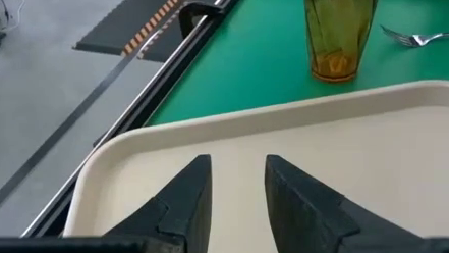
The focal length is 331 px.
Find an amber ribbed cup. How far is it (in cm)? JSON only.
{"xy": [340, 6], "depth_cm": 33.6}
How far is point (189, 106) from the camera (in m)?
0.44
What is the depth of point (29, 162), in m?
1.66
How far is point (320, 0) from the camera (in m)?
0.34
